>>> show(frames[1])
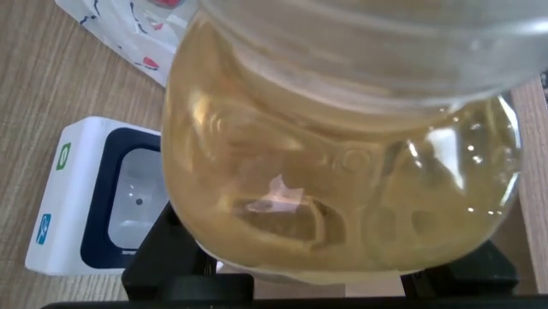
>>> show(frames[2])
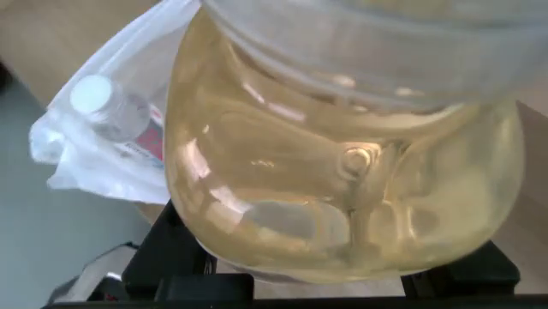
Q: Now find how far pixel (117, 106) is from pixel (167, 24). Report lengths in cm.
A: About 14.1 centimeters.
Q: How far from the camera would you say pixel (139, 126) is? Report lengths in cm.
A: About 29.8 centimeters.
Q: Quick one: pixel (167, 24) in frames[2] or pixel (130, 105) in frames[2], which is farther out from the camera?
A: Pixel (167, 24) in frames[2].
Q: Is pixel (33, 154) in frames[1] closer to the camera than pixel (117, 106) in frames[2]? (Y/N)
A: Y.
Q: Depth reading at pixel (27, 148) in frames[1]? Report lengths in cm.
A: About 21.5 centimeters.
